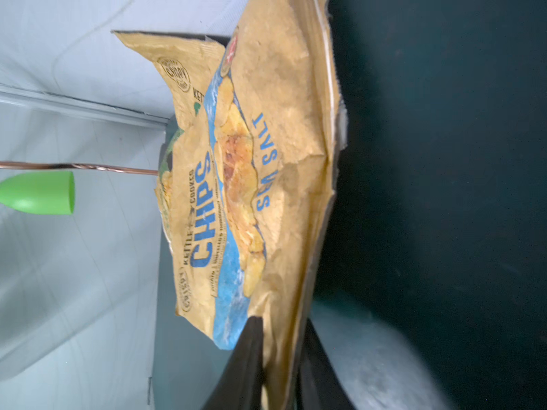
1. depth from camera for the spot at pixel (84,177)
~563 millimetres
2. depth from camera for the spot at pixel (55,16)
~222 millimetres
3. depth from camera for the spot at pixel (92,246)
~596 millimetres
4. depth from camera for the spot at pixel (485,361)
~68 millimetres
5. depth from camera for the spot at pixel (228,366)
~68 millimetres
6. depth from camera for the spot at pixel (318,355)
~72 millimetres
